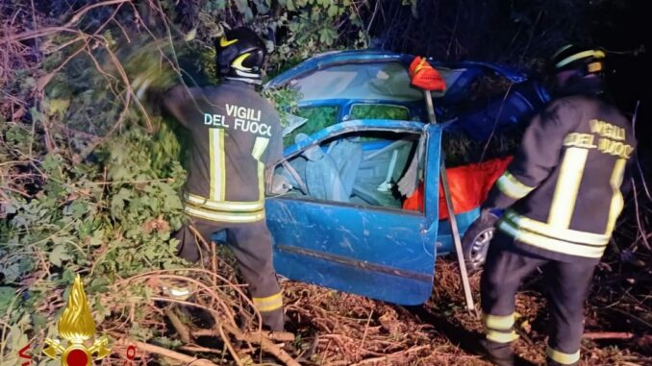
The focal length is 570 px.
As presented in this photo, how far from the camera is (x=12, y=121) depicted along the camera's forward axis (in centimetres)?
322

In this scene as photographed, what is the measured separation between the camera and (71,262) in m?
2.92

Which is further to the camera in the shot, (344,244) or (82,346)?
(344,244)

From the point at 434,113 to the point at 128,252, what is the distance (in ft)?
7.03

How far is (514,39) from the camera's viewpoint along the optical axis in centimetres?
666

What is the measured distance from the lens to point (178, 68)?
286 cm

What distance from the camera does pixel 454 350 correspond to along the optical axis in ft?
12.0

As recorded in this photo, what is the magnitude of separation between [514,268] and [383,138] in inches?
57.7

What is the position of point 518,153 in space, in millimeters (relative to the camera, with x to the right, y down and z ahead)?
(1030, -159, 3047)

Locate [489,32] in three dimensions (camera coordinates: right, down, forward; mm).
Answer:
(1941, -1798, 6789)

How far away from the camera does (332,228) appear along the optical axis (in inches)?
144

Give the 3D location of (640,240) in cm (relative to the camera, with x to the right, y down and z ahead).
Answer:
(230, 42, 417)

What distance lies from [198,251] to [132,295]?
2.13 ft

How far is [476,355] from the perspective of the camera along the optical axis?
11.8 feet

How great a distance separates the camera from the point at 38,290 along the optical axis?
271cm

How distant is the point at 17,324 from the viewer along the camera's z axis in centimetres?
255

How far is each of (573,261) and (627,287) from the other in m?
1.40

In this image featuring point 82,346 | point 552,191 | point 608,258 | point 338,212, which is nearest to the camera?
point 82,346

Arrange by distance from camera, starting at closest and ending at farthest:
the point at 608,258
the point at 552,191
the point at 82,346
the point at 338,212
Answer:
1. the point at 82,346
2. the point at 552,191
3. the point at 338,212
4. the point at 608,258

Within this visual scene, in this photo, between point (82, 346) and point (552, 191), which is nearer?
point (82, 346)

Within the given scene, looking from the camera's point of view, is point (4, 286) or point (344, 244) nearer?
point (4, 286)

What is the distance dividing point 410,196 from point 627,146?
1351mm

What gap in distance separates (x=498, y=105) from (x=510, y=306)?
65.8 inches
